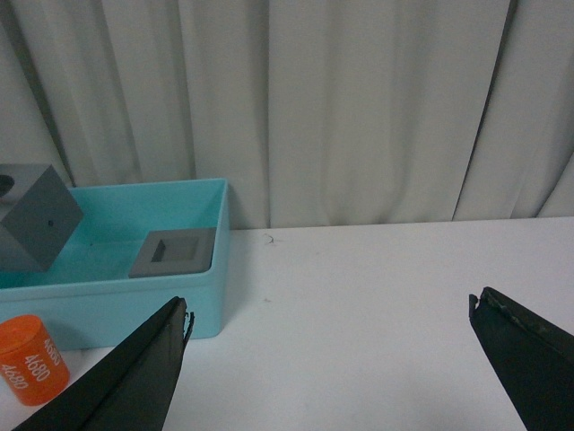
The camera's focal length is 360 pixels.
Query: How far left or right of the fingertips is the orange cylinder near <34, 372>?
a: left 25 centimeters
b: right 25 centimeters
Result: a: left 25 centimeters
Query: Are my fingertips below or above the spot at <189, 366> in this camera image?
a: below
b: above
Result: b: above
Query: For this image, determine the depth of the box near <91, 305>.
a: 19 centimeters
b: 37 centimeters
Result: b: 37 centimeters
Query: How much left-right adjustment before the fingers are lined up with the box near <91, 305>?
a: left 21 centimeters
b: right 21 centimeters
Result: a: left 21 centimeters
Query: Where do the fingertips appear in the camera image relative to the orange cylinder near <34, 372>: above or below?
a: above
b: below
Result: a: above
